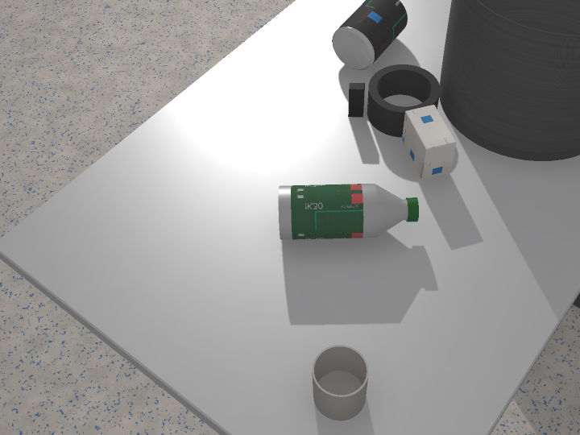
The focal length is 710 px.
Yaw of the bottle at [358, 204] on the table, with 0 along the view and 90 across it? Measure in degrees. 87
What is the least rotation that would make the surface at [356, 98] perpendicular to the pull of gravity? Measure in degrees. 90
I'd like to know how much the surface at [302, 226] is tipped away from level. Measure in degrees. 70
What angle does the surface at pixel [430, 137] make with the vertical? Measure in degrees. 90
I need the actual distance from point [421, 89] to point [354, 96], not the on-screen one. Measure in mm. 105
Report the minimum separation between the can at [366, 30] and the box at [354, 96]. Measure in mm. 73
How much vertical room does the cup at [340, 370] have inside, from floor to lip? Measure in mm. 56
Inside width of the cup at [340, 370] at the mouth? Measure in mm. 53
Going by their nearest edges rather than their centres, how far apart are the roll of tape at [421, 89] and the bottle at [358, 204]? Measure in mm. 131
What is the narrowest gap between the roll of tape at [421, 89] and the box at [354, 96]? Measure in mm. 5
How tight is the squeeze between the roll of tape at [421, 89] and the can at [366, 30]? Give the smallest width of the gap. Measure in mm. 38
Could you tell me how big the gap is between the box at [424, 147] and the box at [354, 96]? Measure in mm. 72
